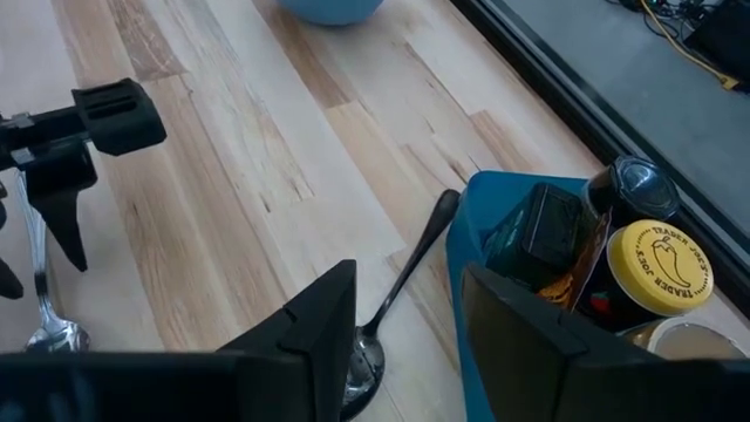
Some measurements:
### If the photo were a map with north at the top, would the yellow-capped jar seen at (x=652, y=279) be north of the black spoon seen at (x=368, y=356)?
Yes.

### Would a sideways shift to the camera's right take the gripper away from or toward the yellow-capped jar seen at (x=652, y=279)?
Toward.

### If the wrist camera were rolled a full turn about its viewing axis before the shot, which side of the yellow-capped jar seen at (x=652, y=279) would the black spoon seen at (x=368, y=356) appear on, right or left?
Left.

